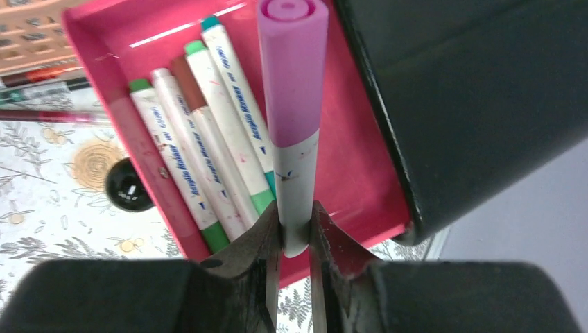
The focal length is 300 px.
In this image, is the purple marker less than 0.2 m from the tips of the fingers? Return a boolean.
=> True
